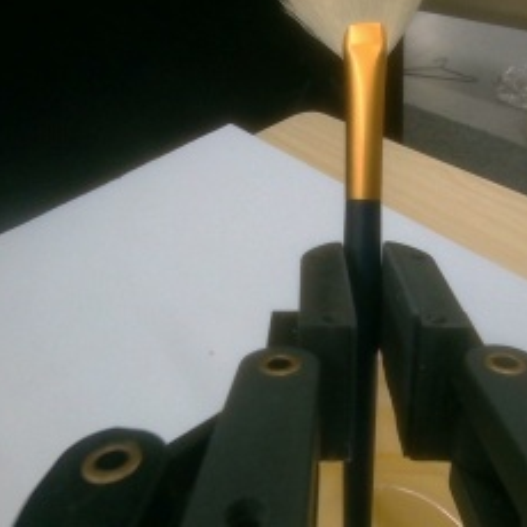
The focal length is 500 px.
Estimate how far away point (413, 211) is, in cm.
38.9
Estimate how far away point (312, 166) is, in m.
0.457
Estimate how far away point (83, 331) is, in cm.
31.3
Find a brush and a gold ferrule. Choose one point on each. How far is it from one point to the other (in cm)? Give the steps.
Brush: pixel (354, 10), depth ~ 8.7 cm
Gold ferrule: pixel (365, 42), depth ~ 8.5 cm
Difference in the image plane ~ 0.7 cm
Depth difference = 8.7 - 8.5 = 0.2 cm
Distance = sqrt(difference in the image plane**2 + depth difference**2) = sqrt(0.7**2 + 0.2**2) = 0.7 cm
